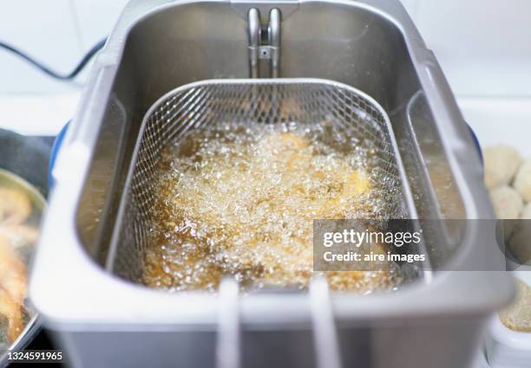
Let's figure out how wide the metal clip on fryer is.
0.018 m
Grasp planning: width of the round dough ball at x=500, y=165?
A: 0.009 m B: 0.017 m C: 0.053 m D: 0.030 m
D
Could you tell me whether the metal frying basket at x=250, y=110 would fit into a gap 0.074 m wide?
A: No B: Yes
A
